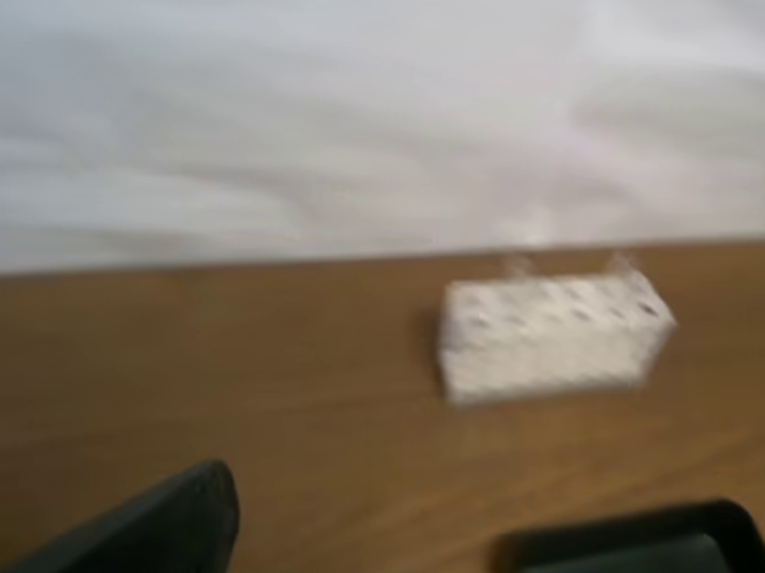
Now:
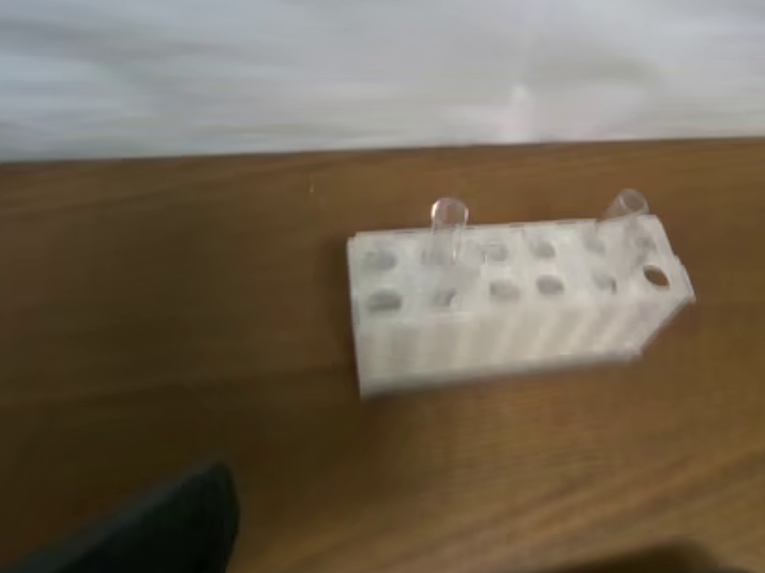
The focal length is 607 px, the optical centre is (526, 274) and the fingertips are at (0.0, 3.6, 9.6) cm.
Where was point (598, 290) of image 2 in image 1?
[612, 316]
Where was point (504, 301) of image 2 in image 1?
[553, 324]
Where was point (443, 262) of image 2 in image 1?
[511, 300]
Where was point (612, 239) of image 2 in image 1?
[615, 287]
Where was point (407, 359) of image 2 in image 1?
[489, 370]
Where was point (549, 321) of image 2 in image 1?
[582, 339]
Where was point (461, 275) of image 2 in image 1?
[523, 308]
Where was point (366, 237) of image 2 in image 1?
[459, 285]
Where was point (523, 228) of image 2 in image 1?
[558, 280]
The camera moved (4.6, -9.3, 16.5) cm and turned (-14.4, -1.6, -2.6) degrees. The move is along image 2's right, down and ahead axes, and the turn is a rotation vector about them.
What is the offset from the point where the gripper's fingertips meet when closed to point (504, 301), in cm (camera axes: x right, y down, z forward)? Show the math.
Same point in image 1: (553, 324)
Lens distortion: small
Corrected for the turn = (553, 324) rotated by (14.4, 1.6, 2.6) degrees = (572, 172)
Parallax in y = 172 - 301 = -129 px
Pixels from centre = 172 - 274 = -102 px
Depth = (focal length * move down - pixels from centre * move ahead) / parallax = (607 * (-9.3) - (-102) * 16.5) / (-129) = (-5645.1 - (-1683)) / (-129) = -3962.1 / (-129) = 30.7 cm
Right of the camera = (x - centre x) * depth / focal length = (504 - 526) * 30.7 / 607 = -1.1 cm
Down from the camera = (y - centre y) * depth / focal length = (301 - 274) * 30.7 / 607 = 1.4 cm
Offset = (right, down, depth) - fingertips = (-1.1, 1.4, 30.7) - (0.0, 3.6, 9.6) = (-1.1, -2.2, 21.1) cm
Between the fingers? no
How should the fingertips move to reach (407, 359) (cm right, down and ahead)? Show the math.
Same point in image 1: (489, 370)
Lens distortion: small
Corrected for the turn = (489, 370) rotated by (14.4, 1.6, 2.6) degrees = (505, 215)
Parallax in y = 215 - 359 = -144 px
Pixels from centre = 215 - 274 = -59 px
Depth = (focal length * move down - pixels from centre * move ahead) / parallax = (607 * (-9.3) - (-59) * 16.5) / (-144) = (-5645.1 - (-973.5)) / (-144) = -4671.6 / (-144) = 32.4 cm
Right of the camera = (x - centre x) * depth / focal length = (407 - 526) * 32.4 / 607 = -6.4 cm
Down from the camera = (y - centre y) * depth / focal length = (359 - 274) * 32.4 / 607 = 4.5 cm
Offset = (right, down, depth) - fingertips = (-6.4, 4.5, 32.4) - (0.0, 3.6, 9.6) = (-6.4, 0.9, 22.8) cm
Between the fingers? no
